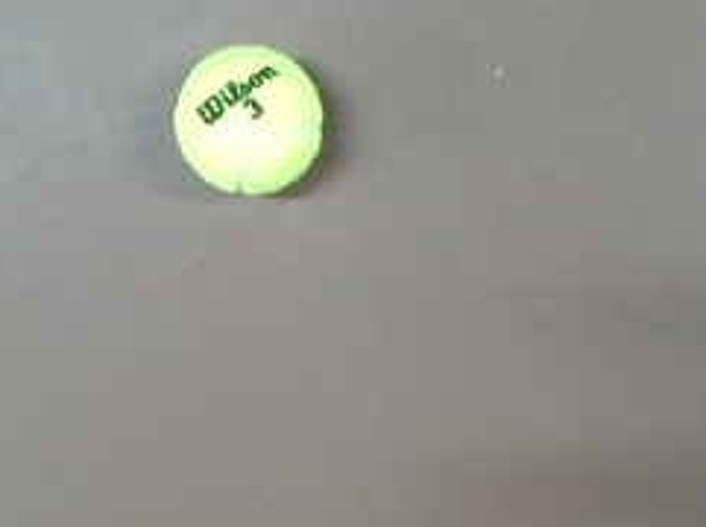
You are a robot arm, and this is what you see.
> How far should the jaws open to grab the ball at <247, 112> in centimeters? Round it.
7 cm
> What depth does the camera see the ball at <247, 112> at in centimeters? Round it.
50 cm
